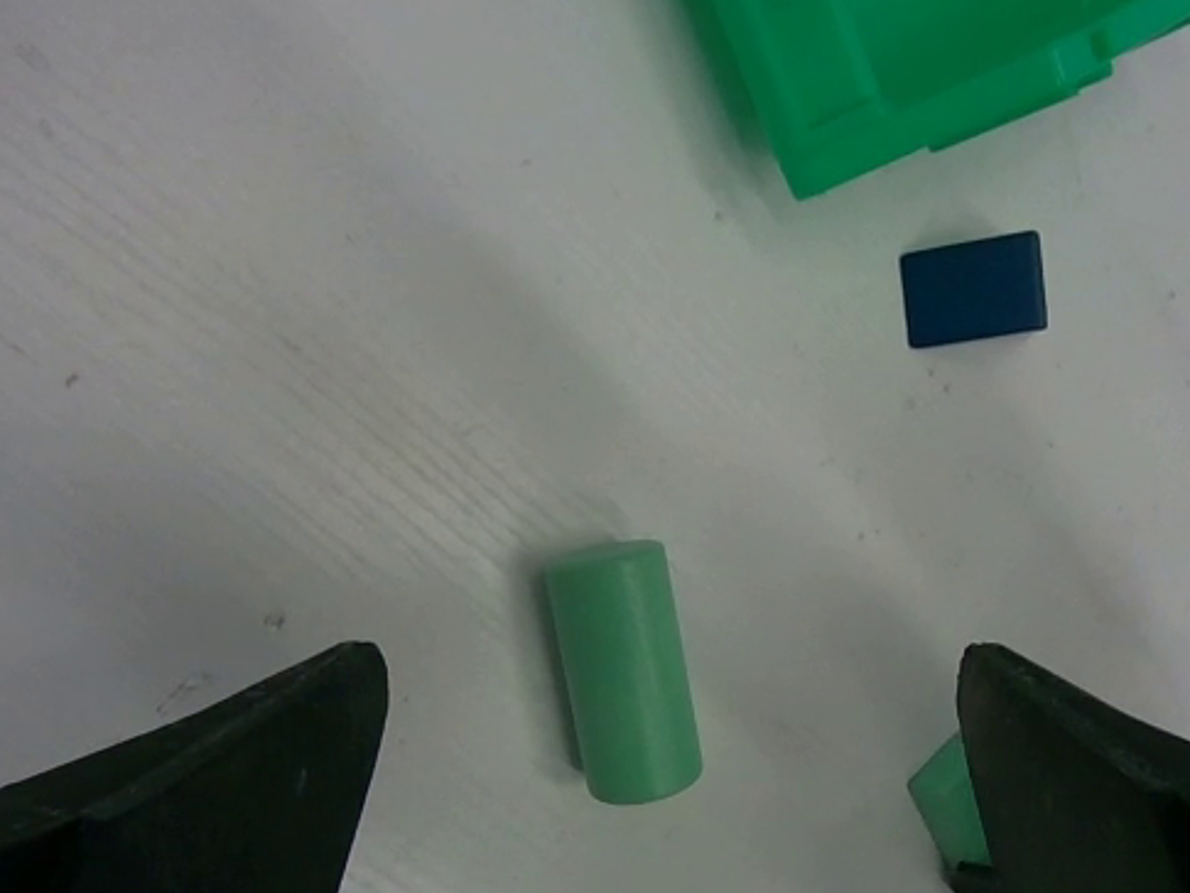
Prompt: Tap the green cylinder near (621, 670) on its side farthest from the blue block near (970, 290). Does it scoot right or left as the camera sees it?
Response: right

Prompt: Is the green cylinder near (621, 670)'s center x pixel coordinate greater than the blue block near (970, 290)'s?
Response: no

Prompt: Which side of the image is free of the big green bin near (945, 60), right or left?
Response: left

Prompt: To look directly at the big green bin near (945, 60), should a person sharing the camera's viewpoint turn left or right?
Response: right

